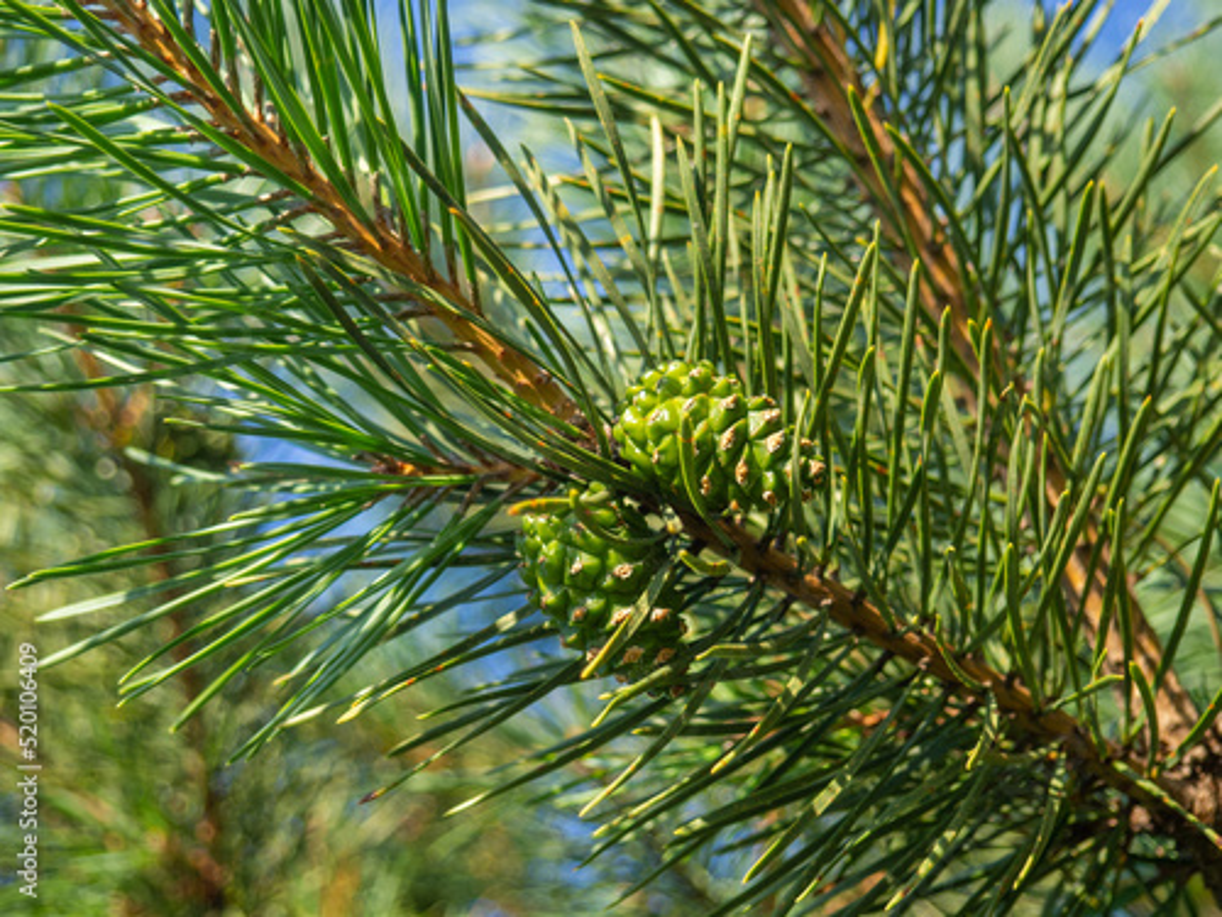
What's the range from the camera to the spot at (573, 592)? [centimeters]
31.7 cm

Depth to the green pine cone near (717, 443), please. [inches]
12.3 in

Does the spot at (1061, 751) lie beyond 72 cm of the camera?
no

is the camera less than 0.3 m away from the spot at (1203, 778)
no

